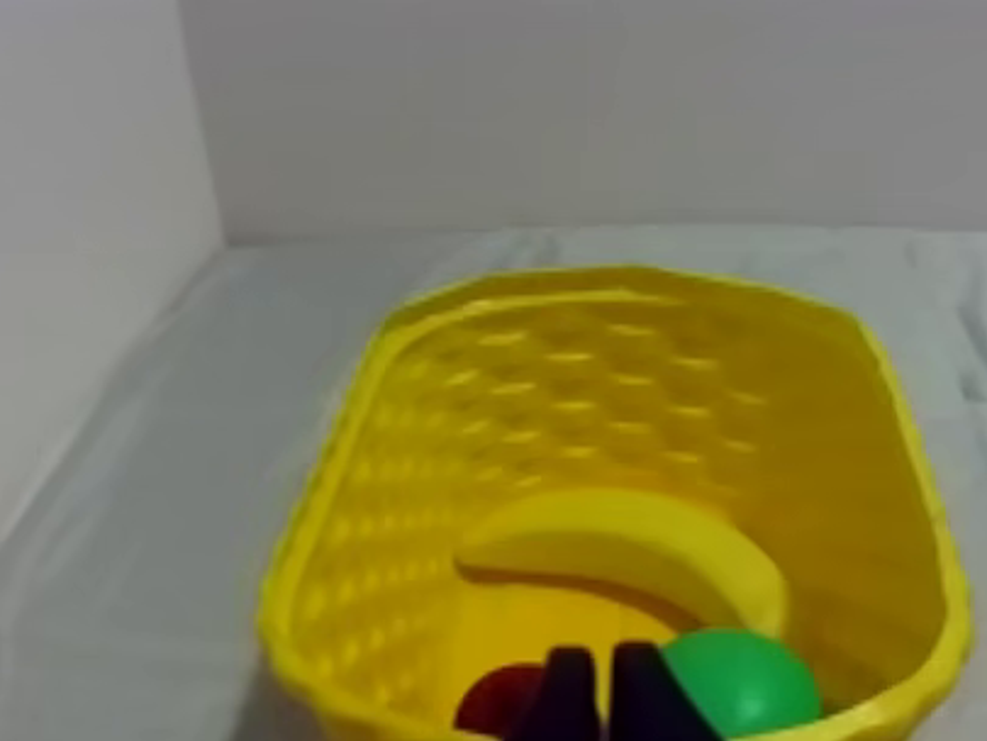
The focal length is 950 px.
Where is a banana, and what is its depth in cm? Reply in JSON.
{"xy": [622, 537], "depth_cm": 38.6}
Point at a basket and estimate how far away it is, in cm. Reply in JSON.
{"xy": [695, 388], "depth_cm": 39.5}
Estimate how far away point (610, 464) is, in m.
0.42
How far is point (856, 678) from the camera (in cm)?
30.4
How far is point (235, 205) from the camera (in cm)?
72.8
